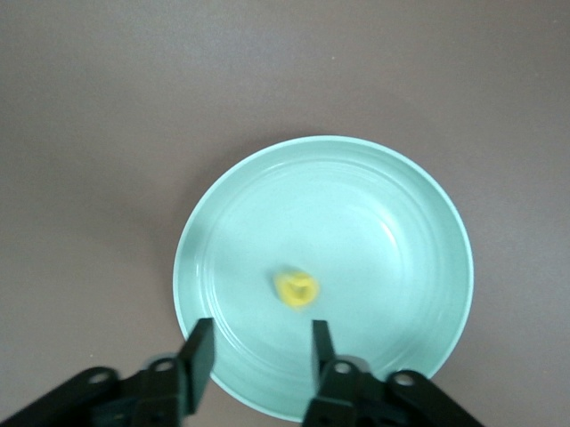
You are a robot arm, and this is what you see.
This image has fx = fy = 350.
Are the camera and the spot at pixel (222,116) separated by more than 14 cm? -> yes
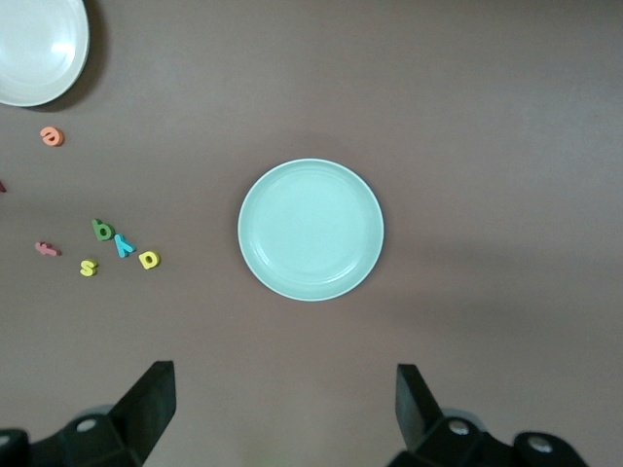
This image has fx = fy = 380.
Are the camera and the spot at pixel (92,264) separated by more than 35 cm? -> yes
